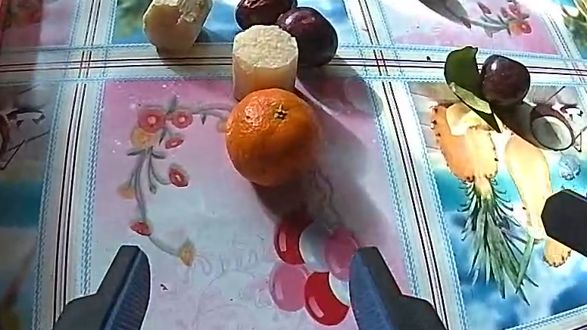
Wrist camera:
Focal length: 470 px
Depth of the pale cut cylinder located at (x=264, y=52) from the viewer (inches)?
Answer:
Maybe 7 inches.
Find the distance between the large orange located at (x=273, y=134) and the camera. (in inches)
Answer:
I'd say 6 inches.
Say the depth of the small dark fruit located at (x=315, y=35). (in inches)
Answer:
That's 8 inches.
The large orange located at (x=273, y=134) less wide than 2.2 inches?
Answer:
yes
